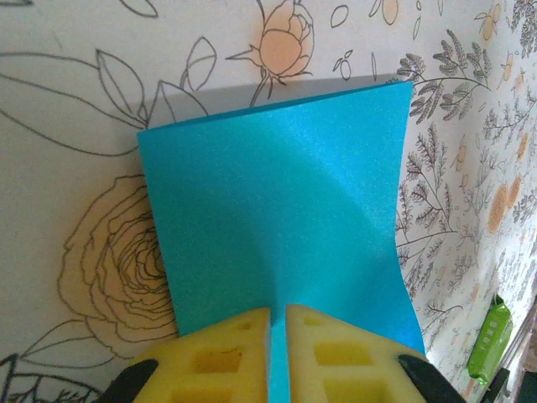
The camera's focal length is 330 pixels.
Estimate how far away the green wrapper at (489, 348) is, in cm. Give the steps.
True size: about 7.1 cm
Opposite edges: (477, 378), (506, 306)
Apparent size = sqrt((506 - 477)^2 + (378 - 306)^2) = 78 px
Distance from the camera = focal length * true size / apparent size = 330 * 7.1 / 78 = 30.0 cm
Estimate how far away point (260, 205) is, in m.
0.080
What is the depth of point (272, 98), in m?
0.078
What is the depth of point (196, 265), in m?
0.073
